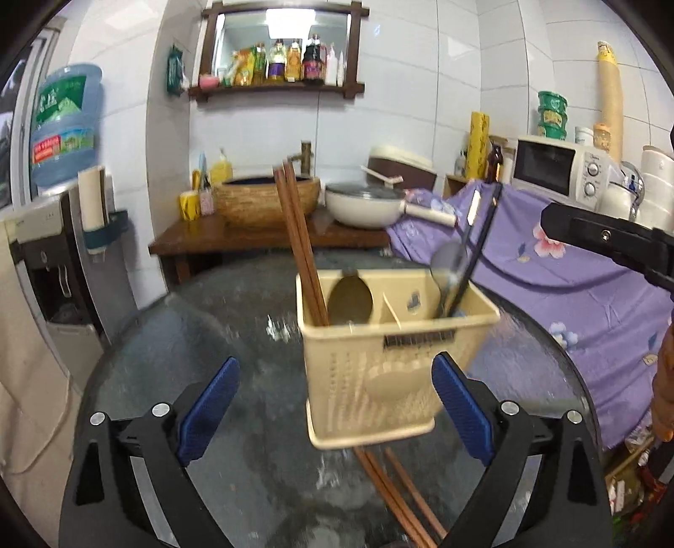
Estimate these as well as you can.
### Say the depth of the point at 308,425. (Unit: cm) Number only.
23.7

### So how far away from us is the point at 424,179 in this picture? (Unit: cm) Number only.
97.0

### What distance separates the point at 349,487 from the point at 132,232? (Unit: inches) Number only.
37.6

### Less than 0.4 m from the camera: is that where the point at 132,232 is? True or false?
false

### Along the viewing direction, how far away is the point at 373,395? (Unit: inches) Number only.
7.0

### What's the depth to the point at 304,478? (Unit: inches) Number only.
7.4

